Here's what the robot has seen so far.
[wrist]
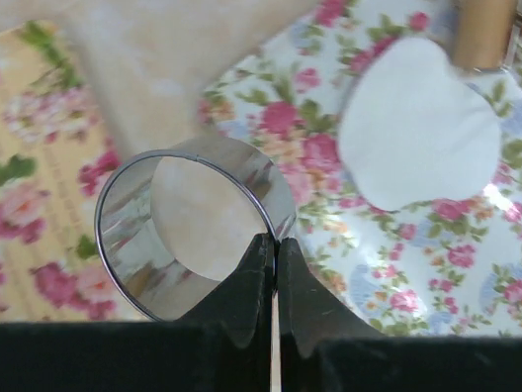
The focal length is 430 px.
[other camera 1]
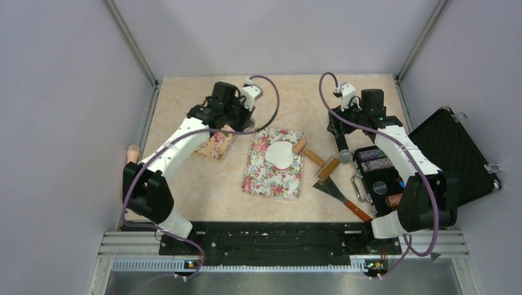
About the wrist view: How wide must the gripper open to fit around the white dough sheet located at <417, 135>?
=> 108 millimetres.
